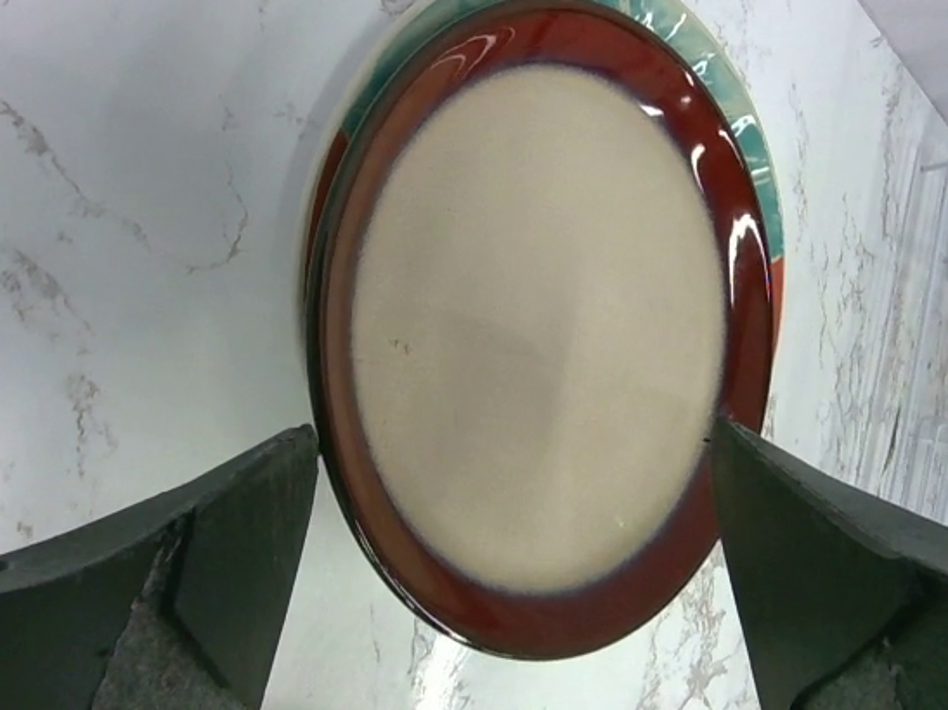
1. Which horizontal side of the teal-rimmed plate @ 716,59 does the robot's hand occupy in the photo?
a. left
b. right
a.
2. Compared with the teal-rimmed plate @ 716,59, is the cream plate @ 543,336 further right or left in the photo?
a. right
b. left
b.
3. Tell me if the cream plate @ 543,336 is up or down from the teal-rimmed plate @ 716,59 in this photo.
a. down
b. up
a.
